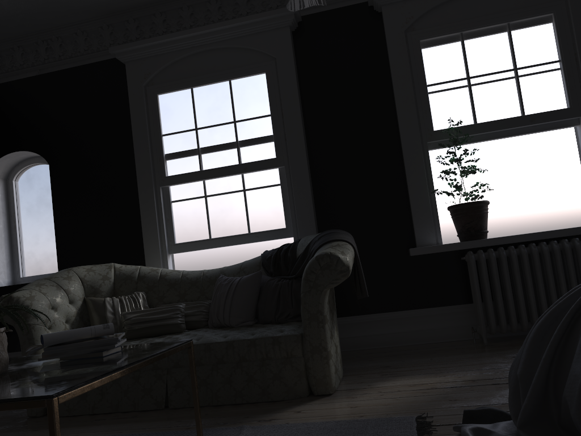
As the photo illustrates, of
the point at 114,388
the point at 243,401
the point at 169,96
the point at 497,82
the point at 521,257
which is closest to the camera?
the point at 243,401

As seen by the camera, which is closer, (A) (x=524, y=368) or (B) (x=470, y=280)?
(A) (x=524, y=368)

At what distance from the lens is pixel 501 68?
187 inches

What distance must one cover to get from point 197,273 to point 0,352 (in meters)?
2.62

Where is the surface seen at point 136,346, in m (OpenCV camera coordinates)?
(-0.78, 0.60, 2.54)

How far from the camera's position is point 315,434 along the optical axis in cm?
256

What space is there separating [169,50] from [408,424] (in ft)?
14.6

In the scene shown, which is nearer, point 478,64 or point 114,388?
point 114,388

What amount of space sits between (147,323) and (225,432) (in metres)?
1.60

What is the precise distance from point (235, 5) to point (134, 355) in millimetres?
4298

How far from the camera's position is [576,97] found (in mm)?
4578

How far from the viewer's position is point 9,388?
1.75m

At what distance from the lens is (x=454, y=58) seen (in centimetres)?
484

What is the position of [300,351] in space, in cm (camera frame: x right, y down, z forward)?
(7, 83, 339)

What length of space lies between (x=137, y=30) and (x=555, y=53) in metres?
4.29

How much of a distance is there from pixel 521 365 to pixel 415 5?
12.7ft

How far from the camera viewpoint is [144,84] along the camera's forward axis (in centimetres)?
543

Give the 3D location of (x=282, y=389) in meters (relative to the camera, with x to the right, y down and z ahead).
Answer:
(-0.05, 1.08, 3.36)

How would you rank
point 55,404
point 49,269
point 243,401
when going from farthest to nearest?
1. point 49,269
2. point 243,401
3. point 55,404

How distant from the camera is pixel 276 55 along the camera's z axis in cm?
514

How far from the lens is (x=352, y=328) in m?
4.94

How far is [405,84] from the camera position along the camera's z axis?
15.9ft

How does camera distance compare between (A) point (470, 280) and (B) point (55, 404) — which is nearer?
(B) point (55, 404)
